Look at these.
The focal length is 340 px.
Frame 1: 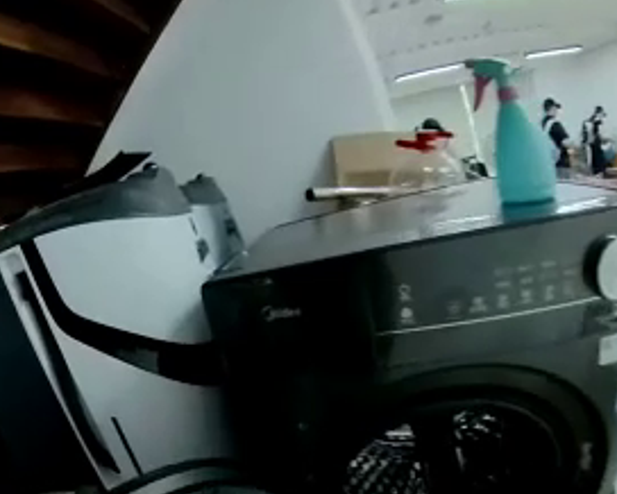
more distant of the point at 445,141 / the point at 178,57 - the point at 178,57
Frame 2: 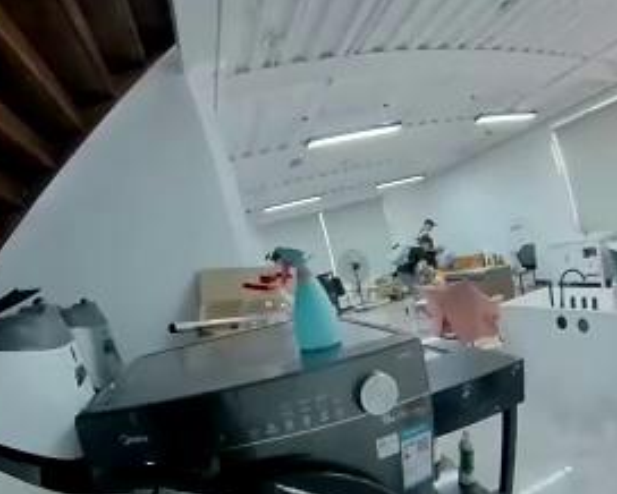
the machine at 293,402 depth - 49 centimetres
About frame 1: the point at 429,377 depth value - 41 centimetres
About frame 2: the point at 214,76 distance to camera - 224 centimetres
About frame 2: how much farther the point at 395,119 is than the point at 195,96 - 260 centimetres
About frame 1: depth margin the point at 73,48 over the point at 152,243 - 57 centimetres
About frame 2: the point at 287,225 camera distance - 577 centimetres
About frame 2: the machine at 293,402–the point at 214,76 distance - 230 centimetres
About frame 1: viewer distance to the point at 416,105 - 553 centimetres
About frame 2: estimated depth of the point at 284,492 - 47 centimetres
